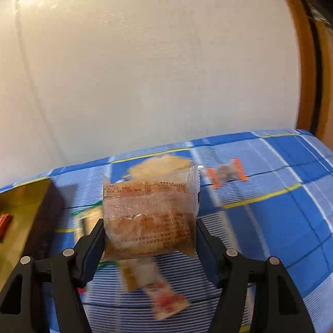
> Find the real distance, not the image one, between the orange-ended wrapper at (226, 172) and the point at (254, 201). (in millimeters) Number only.
62
> what depth is the orange-ended wrapper at (226, 172) at
(in millimeters) Number only.
228
> Depth to the point at (219, 200), please. (in millimeters) Number only.
210
> Okay, the point at (190, 210) versus the point at (67, 129): which one's closer to the camera?
point at (190, 210)
